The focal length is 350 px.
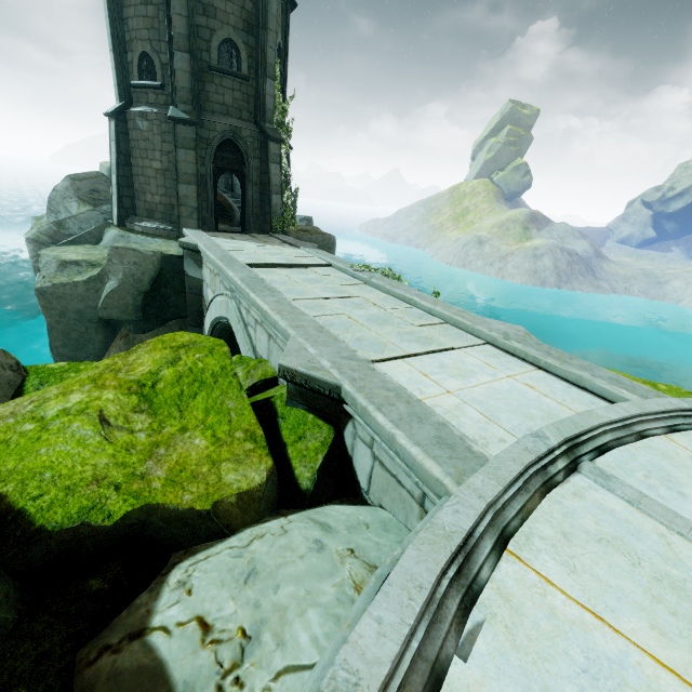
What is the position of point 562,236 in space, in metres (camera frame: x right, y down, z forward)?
(29.55, -14.96, 47.16)

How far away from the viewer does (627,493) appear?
3.04 m

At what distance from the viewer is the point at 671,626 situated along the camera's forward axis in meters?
2.09

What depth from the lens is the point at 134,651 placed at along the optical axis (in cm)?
213

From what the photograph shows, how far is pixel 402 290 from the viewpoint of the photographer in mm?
8492

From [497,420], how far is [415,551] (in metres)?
2.43

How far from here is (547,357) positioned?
5516 millimetres

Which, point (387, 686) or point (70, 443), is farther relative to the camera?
point (70, 443)

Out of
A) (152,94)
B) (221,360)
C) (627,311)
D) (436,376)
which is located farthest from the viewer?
(627,311)

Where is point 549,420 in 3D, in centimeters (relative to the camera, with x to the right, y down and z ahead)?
(250, 91, 424)

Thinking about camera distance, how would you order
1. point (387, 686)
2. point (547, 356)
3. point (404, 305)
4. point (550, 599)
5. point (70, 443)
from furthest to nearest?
point (404, 305) > point (547, 356) > point (70, 443) > point (550, 599) > point (387, 686)

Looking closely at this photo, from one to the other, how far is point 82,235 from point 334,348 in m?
15.5

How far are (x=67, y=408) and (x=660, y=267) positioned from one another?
72.0 metres

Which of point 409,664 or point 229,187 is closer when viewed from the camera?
point 409,664

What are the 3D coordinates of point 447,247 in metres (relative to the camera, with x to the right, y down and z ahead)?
(14.60, -14.29, 49.97)

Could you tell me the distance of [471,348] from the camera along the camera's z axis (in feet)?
20.0

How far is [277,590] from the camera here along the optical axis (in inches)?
99.1

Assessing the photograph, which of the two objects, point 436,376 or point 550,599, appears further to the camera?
point 436,376

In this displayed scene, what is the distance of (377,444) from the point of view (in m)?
3.72

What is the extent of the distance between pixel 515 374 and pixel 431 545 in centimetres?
385

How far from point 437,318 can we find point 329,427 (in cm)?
398

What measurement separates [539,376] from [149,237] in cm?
1494

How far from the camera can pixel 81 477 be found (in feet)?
9.29
